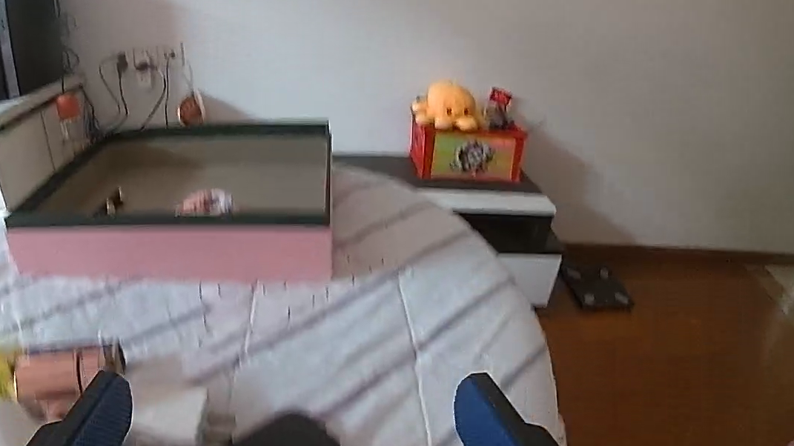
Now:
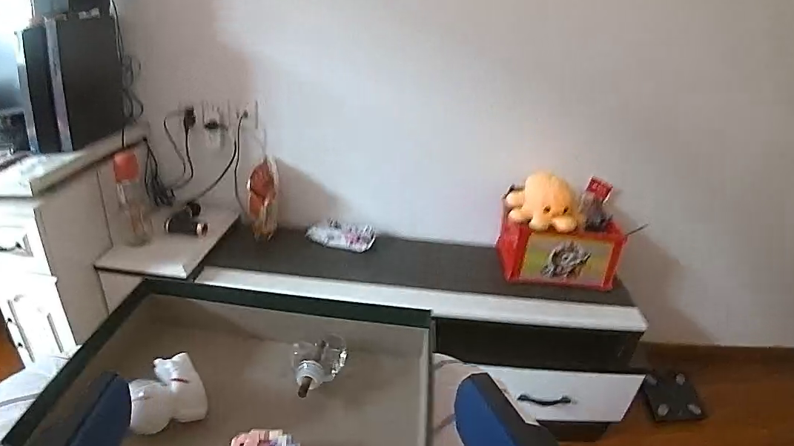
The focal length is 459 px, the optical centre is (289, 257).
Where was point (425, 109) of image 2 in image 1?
[333, 37]
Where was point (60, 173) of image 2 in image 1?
[11, 114]
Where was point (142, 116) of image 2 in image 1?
[78, 67]
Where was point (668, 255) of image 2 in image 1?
[576, 158]
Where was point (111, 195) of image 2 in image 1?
[55, 133]
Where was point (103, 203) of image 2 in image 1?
[48, 142]
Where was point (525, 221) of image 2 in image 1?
[430, 123]
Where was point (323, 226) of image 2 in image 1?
hidden
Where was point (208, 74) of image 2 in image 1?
[138, 22]
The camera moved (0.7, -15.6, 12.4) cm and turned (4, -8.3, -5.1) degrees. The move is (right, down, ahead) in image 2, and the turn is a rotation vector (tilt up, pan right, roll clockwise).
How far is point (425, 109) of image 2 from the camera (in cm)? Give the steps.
Match in image 1: (333, 37)
Lens distortion: too large to triangulate
Depth ≈ 115.1 cm
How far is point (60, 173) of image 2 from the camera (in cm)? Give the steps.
Match in image 1: (11, 114)
Lens distortion: too large to triangulate
Depth ≈ 100.4 cm
